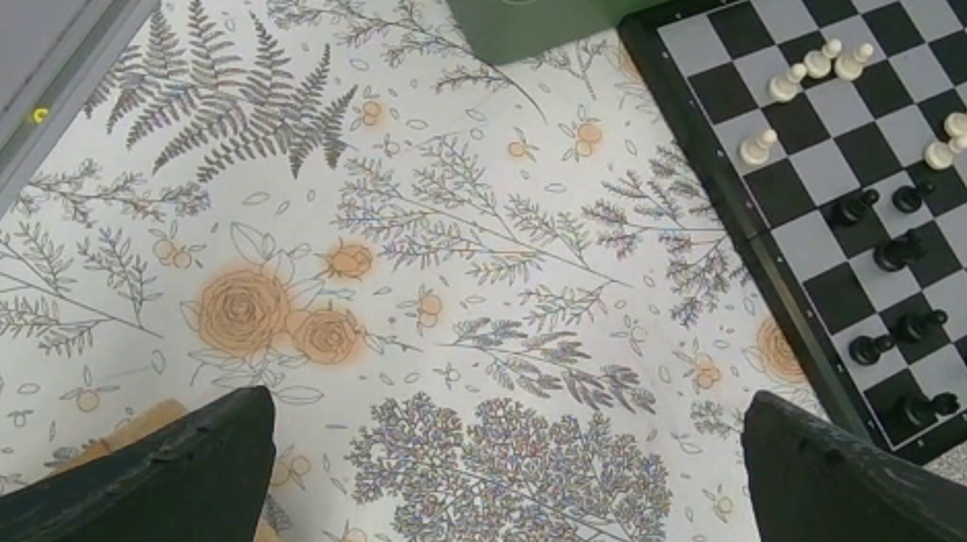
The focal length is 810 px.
Operator: Suppose someone pokes the black pawn at pixel (867, 347) so it slides right in the picture; does it go away from the centre or toward the centre of the frame?
Robot: Away from the centre.
Operator: If this photo were mirrored side-to-side, on which side of centre would the chessboard at pixel (935, 295) be: left or right?
Robot: Left.
Operator: Which side of the black pawn at pixel (867, 347) do I put my fingers on to slide it farther from the gripper, right or left, in the camera view?
Robot: Left.
Operator: If a hook dragged the chessboard at pixel (935, 295) horizontally until it lined up with the picture's centre, would it move left or right?
Robot: Left.
